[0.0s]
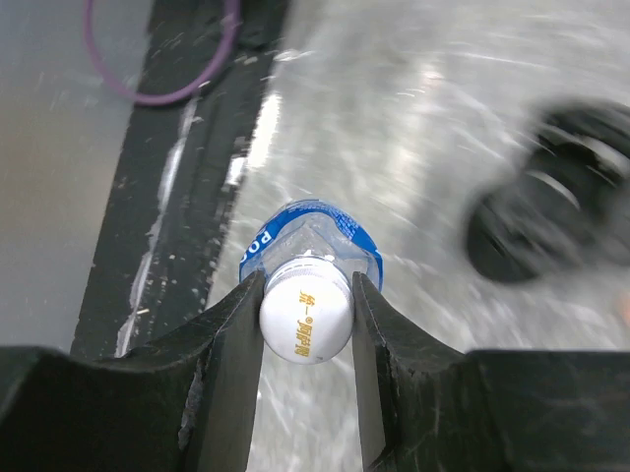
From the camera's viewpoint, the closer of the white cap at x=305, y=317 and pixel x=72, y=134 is the white cap at x=305, y=317.
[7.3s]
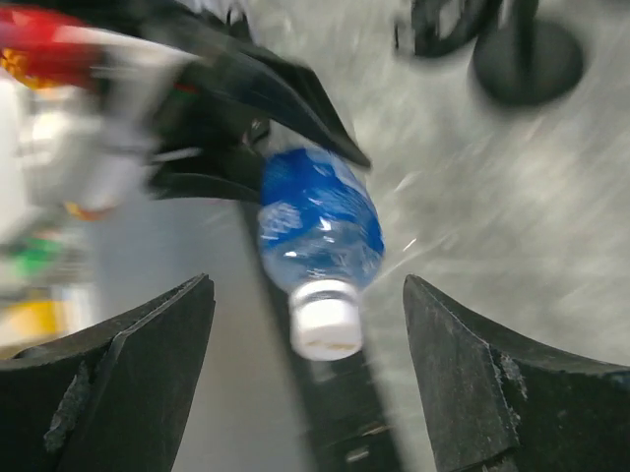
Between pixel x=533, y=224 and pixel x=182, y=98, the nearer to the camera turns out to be pixel x=182, y=98.
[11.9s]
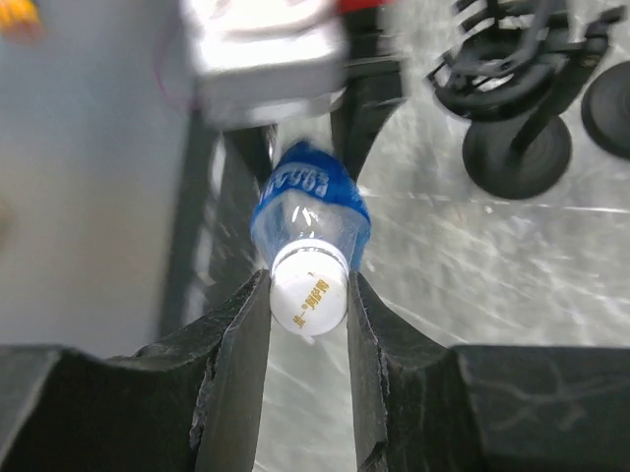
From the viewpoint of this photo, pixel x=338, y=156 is 9.3 inches away.
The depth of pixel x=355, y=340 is 4.1 inches.
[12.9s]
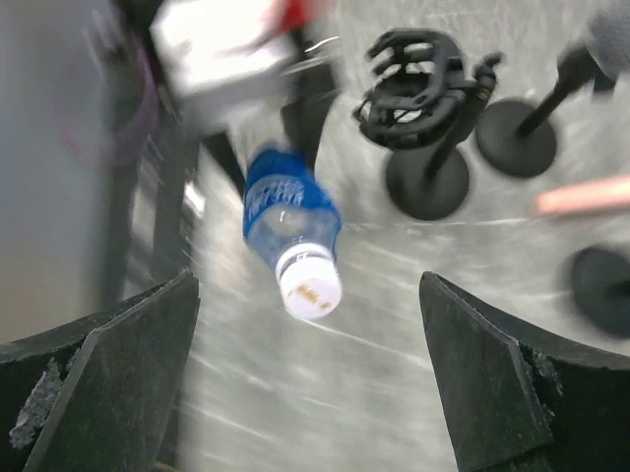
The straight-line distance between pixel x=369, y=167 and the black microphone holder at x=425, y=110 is 7.3 inches.
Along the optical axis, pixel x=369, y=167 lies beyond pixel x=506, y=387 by 16.0 inches.
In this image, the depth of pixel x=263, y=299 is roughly 17.2 inches.
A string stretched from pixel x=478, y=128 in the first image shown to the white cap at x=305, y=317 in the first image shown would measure 13.2 inches.
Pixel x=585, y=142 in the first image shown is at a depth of 9.3 inches.
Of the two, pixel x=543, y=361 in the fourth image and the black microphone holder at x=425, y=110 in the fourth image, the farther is the black microphone holder at x=425, y=110 in the fourth image.
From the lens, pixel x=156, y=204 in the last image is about 18.3 inches away.
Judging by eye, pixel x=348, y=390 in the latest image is 16.3 inches from the camera.
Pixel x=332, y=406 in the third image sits 16.3 inches from the camera.
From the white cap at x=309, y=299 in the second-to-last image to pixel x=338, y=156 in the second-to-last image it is 4.7 inches.
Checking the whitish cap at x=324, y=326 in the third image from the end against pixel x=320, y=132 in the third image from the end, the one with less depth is the whitish cap at x=324, y=326 in the third image from the end.
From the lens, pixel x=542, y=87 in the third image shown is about 10.2 inches away.
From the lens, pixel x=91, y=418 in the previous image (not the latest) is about 1.7 inches away.
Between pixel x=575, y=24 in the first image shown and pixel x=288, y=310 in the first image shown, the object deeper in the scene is pixel x=575, y=24 in the first image shown.
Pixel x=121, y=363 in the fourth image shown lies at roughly 3.7 inches from the camera.
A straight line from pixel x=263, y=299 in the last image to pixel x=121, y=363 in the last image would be 13.6 inches long.
